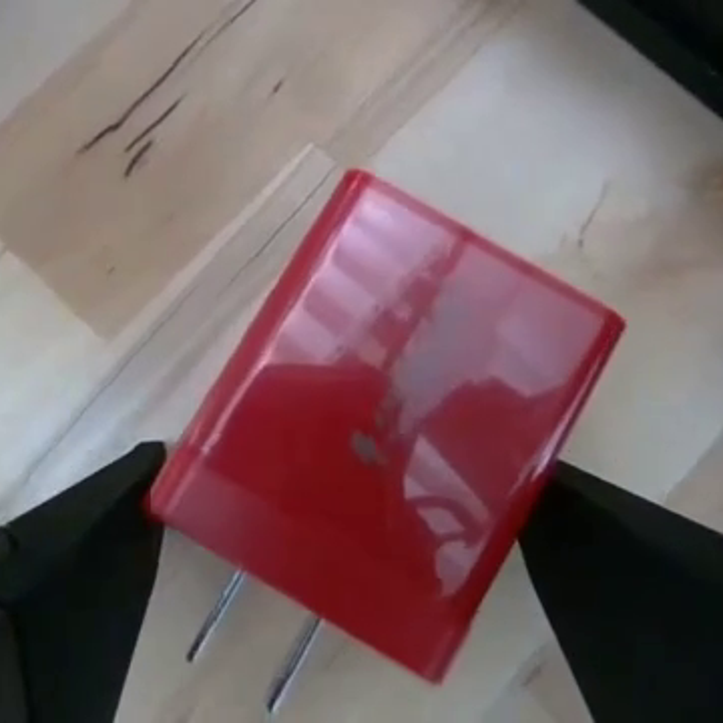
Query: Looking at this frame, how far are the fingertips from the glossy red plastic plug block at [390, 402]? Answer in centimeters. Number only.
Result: 2.7
